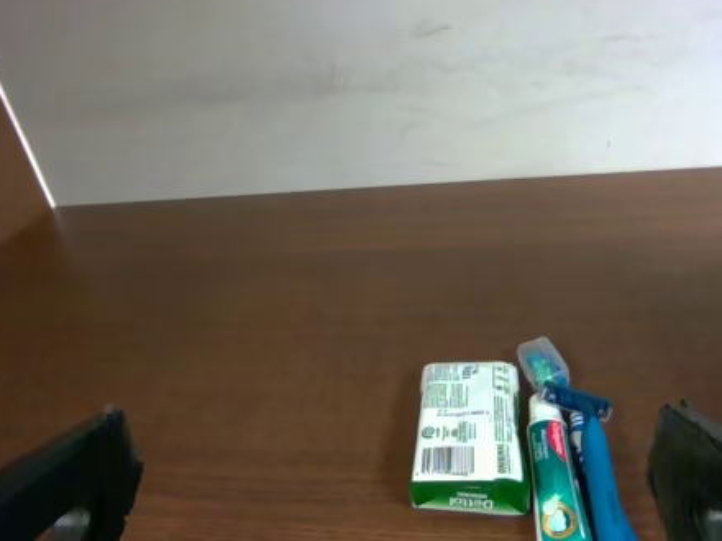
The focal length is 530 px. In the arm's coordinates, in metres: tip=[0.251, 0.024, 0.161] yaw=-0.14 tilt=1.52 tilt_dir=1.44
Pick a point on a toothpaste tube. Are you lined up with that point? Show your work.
Toothpaste tube: at (557, 484)
Spot straight below the gripper: below the image
Offset right in the image ≈ 0.061 m
Offset up in the image ≈ 0.099 m
Image right, in the arm's axes = (cos(yaw), sin(yaw)) = (cos(-0.14), sin(-0.14)) = (0.990, -0.140)
Image up, in the arm's axes = (-sin(yaw), cos(yaw)) = (0.140, 0.990)
Move = offset right × image right + offset up × image up = 0.061 × (0.990, -0.140) + 0.099 × (0.140, 0.990) = (0.074, 0.089) m
New position = tip + move = (0.251, 0.024) + (0.074, 0.089) = (0.325, 0.113) m
Distance to move = √(0.074² + 0.089²) = 0.116 m
Lined up (within 0.02 m)? 0.116 ≥ 0.02, so no
